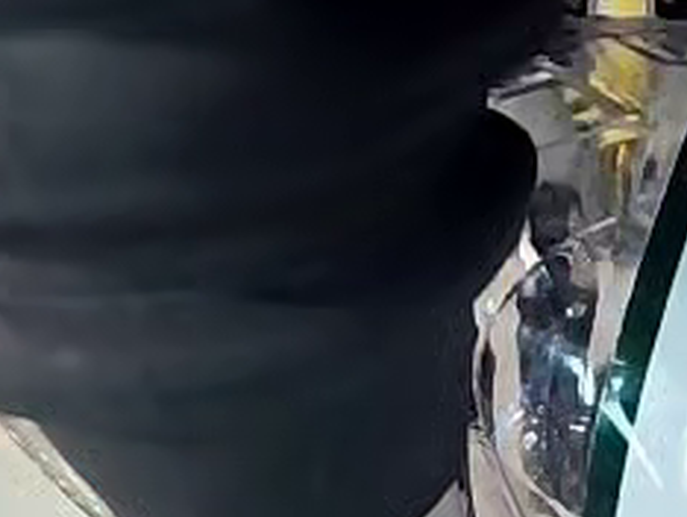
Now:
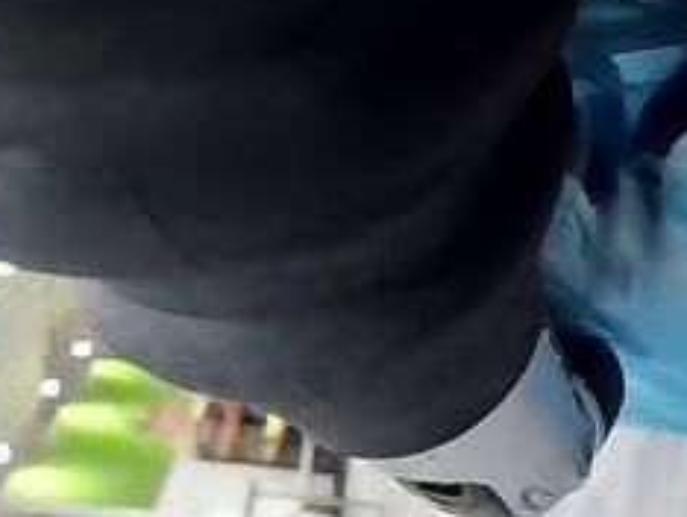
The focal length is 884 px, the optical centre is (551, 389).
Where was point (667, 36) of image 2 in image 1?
moved
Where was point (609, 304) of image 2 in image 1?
moved
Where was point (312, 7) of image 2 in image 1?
on the gripper
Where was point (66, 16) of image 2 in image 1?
on the gripper
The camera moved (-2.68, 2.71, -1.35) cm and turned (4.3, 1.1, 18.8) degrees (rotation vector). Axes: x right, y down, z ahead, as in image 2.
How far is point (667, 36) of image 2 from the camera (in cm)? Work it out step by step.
In image 1: it moved, so can't triangulate
Estimated depth ~ 9.9 cm
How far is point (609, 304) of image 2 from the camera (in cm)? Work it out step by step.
In image 1: it moved, so can't triangulate
Estimated depth ~ 11.5 cm
